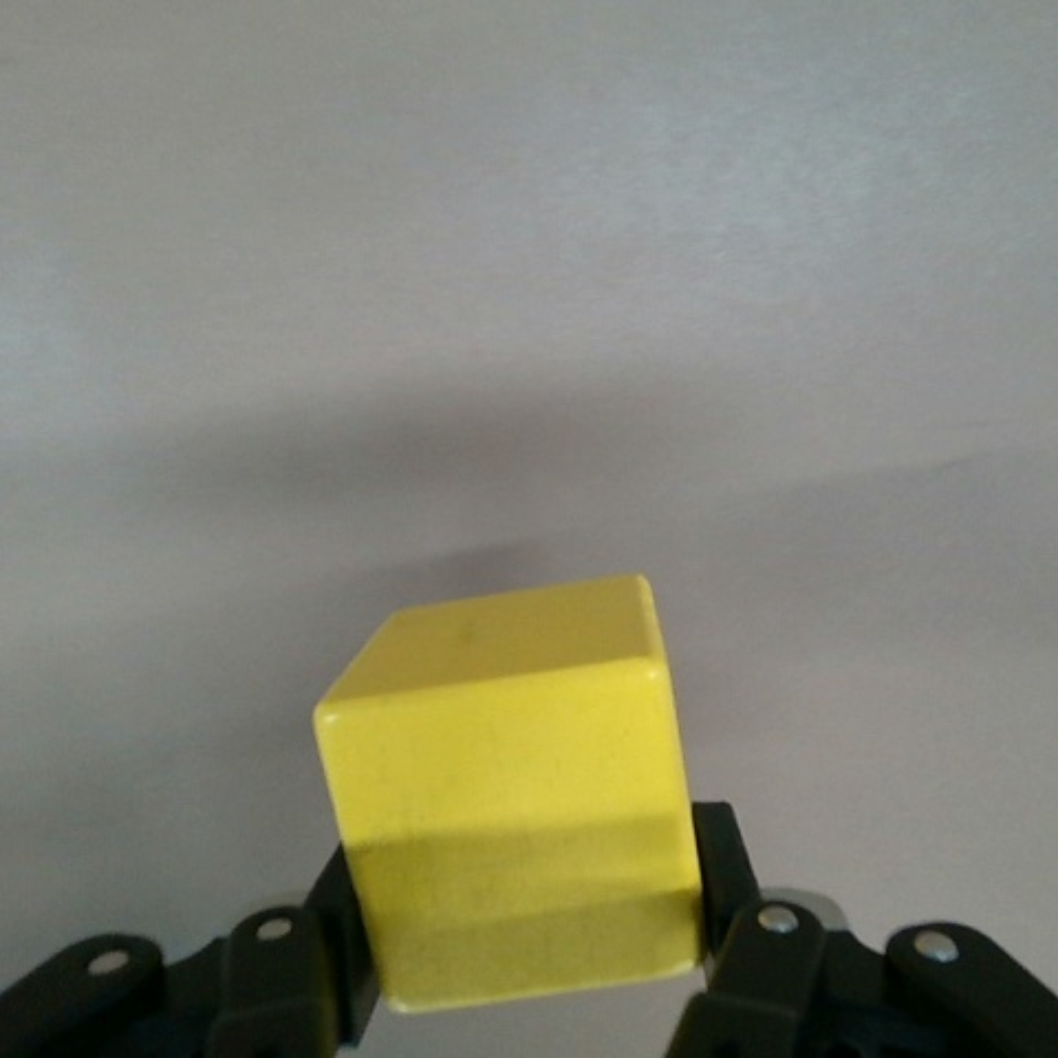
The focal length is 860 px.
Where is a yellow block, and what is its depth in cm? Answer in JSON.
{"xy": [499, 732], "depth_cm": 11.6}
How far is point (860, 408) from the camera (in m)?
0.237
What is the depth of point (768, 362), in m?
0.234
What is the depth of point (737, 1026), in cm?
8.7
